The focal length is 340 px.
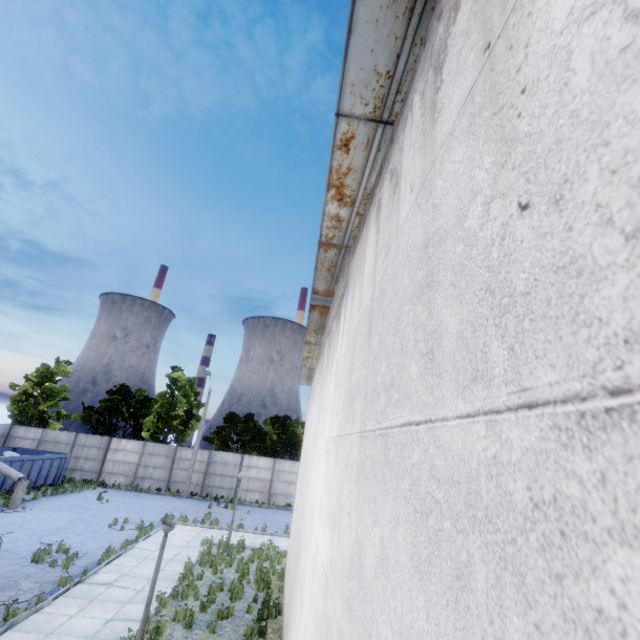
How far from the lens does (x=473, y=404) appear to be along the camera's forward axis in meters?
1.06

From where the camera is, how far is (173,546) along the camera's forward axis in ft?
52.9

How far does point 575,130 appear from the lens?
2.57 ft

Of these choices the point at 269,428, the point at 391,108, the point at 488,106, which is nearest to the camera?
the point at 488,106

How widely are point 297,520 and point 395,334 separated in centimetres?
1010

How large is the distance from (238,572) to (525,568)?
55.0 ft

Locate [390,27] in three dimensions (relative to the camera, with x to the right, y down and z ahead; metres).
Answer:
(0.53, -2.20, 2.49)

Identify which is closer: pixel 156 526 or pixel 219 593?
pixel 219 593

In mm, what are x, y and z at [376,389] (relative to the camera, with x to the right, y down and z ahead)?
(410, 505, 2435)

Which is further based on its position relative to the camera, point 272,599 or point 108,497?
point 108,497

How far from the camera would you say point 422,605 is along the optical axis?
1.22 m

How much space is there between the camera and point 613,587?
21.6 inches

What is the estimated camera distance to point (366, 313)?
3320 mm

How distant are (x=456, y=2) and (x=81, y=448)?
37187 mm

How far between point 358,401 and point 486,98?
7.93 feet

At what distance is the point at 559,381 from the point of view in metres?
0.72

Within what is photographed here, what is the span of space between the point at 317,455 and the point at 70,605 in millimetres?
9819

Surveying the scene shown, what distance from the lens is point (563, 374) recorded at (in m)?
0.71

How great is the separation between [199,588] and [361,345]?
13.6 m

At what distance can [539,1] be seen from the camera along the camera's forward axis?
1013 millimetres

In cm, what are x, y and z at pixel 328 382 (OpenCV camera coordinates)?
(18, 119, 643)

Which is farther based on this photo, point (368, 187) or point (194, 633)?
point (194, 633)

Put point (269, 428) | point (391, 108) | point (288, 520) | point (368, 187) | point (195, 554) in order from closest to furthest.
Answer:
point (391, 108) → point (368, 187) → point (195, 554) → point (288, 520) → point (269, 428)
